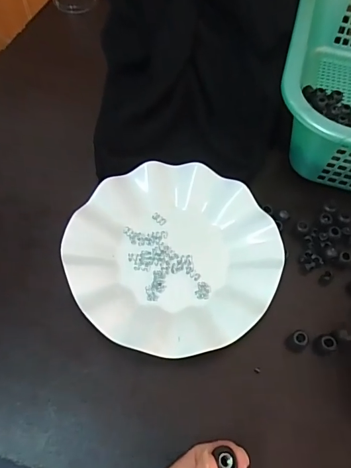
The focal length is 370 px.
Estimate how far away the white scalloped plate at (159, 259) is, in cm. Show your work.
Endpoints: (61, 259), (284, 259)
Actual size ≈ 20.4 cm
Size in pixels = 284 − 61 = 223 px
Depth = focal length × actual size / size in pixels = 370 × 20.4 / 223 = 33.8 cm
